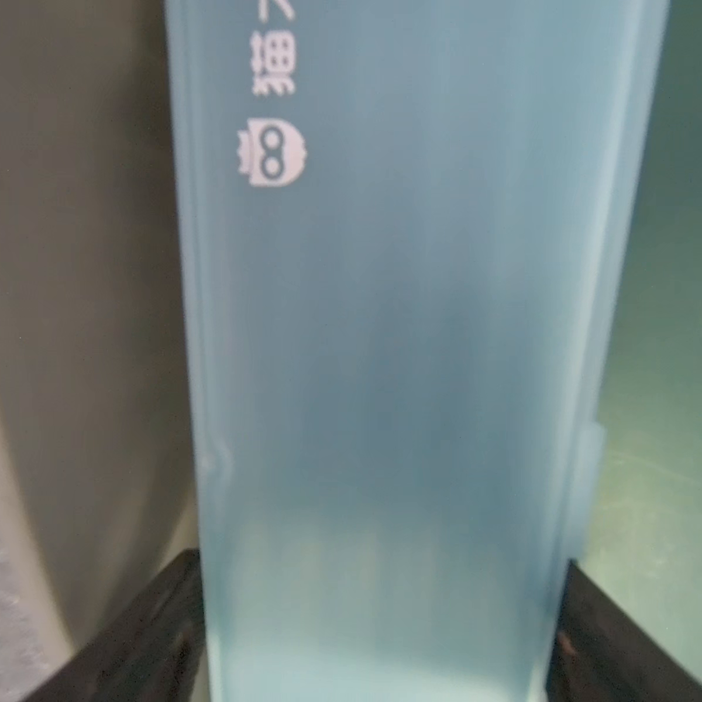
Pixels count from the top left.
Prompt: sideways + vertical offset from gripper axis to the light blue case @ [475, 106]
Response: right 0.020 meters, then up 0.092 meters

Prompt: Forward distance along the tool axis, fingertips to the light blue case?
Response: ~0.019 meters

